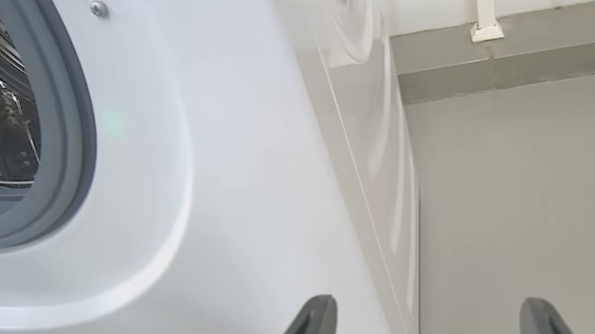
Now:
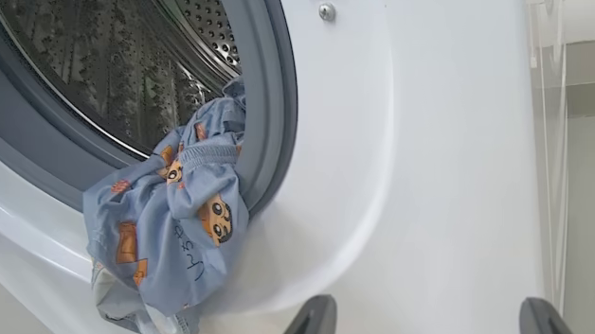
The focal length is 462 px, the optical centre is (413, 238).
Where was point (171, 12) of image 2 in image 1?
out of view
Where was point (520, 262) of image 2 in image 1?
[332, 228]
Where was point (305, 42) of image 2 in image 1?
[84, 39]
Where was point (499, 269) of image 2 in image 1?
[315, 237]
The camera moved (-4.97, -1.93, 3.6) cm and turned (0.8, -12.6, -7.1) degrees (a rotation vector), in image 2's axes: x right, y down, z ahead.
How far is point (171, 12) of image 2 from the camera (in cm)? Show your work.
Same point in image 1: out of view, so can't triangulate
Depth by eye: about 57.2 cm
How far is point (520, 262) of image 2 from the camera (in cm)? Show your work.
Same point in image 1: (332, 228)
Lens distortion: small
Without the rotation = (332, 228) rotated by (-0.8, 12.6, 7.1) degrees = (436, 231)
Parallax in x = 436 - 520 = -84 px
Pixels from centre = 436 - 413 = 23 px
Depth = (focal length * move right - pixels from centre * move ahead) / parallax = (462 * (-4.97) - 23 * 3.6) / (-84) = (-2296.14 - 82.8) / (-84) = -2378.94 / (-84) = 28.3 cm
